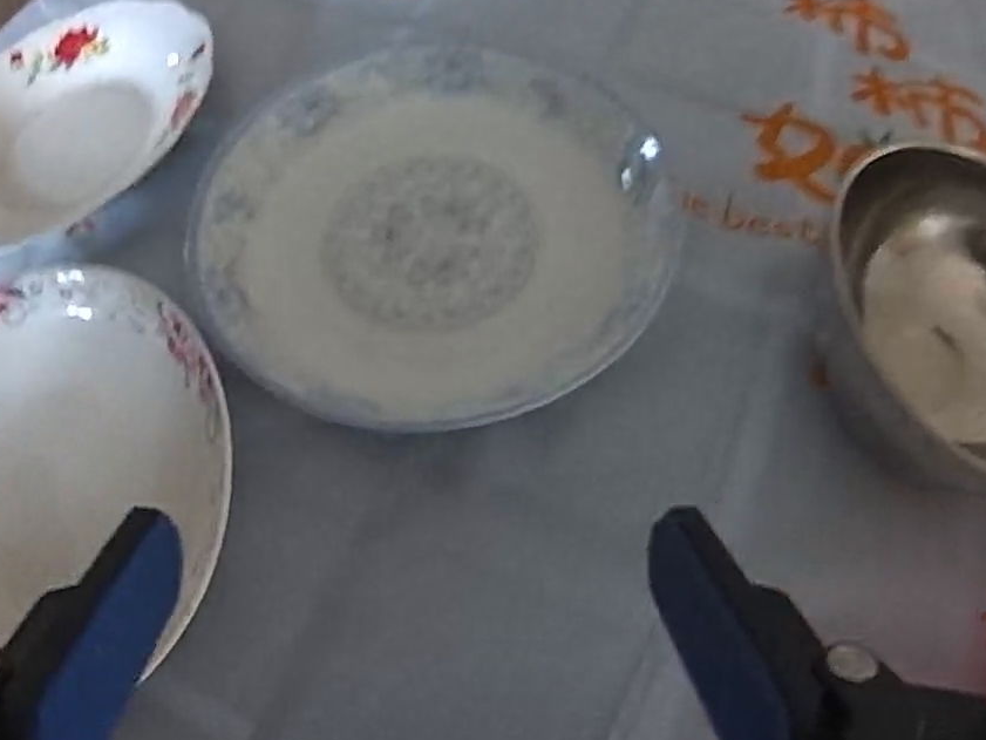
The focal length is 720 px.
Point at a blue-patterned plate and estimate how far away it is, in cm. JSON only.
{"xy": [430, 239], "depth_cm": 27.1}
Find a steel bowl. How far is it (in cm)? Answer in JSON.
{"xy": [971, 345], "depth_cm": 19.9}
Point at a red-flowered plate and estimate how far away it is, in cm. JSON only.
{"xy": [72, 111], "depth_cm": 34.8}
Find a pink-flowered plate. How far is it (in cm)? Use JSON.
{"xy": [66, 398], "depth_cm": 25.7}
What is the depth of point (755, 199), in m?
0.269
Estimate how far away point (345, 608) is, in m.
0.209
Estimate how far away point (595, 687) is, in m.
0.188
